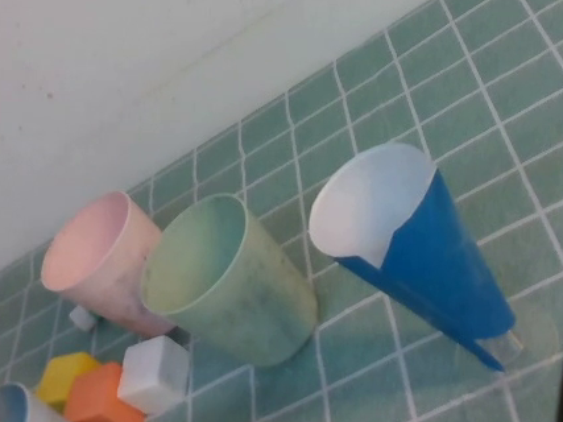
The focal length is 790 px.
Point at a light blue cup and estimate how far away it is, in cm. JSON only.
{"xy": [384, 216], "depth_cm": 35.2}
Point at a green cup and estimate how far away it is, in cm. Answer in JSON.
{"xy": [232, 305], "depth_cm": 42.8}
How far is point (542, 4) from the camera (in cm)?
55.3
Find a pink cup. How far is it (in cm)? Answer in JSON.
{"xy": [98, 241], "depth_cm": 57.2}
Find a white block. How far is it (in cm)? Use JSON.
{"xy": [156, 364], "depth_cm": 50.0}
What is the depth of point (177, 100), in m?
0.68
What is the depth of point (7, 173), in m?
0.71
